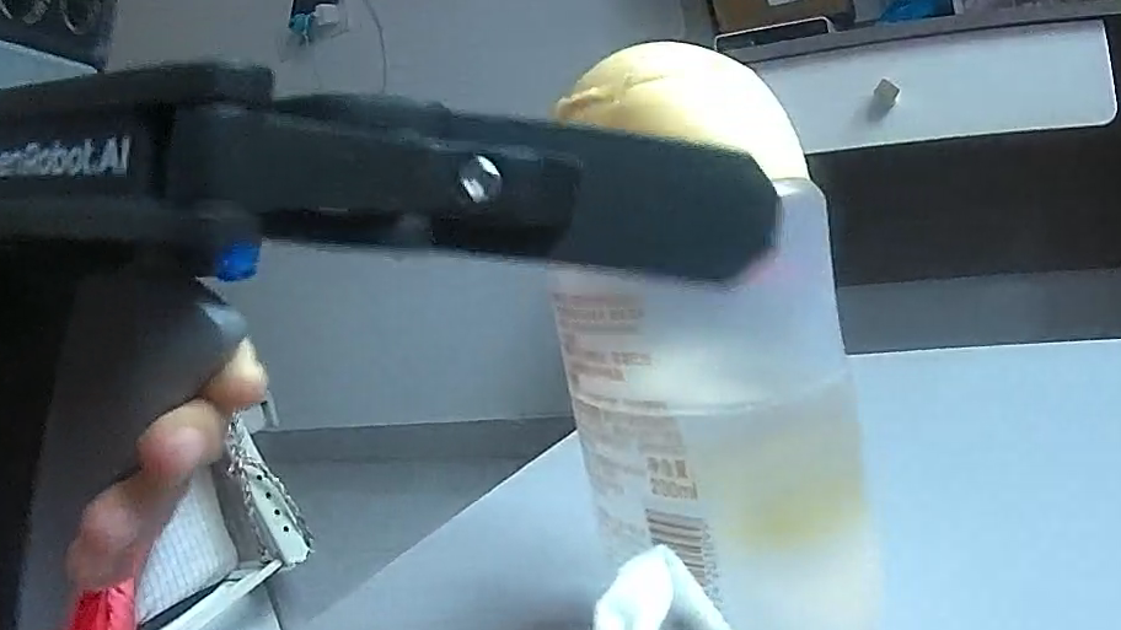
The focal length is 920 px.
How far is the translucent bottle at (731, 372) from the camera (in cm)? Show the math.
Actual size ≈ 5.0 cm
Endpoints: (572, 397), (843, 355)
Size in pixels = sqrt((843 - 572)^2 + (397 - 355)^2) = 274 px
Depth = focal length * actual size / size in pixels = 920 * 5.0 / 274 = 16.8 cm
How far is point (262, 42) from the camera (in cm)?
210.8
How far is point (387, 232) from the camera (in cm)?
11.2
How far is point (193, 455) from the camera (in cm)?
17.5
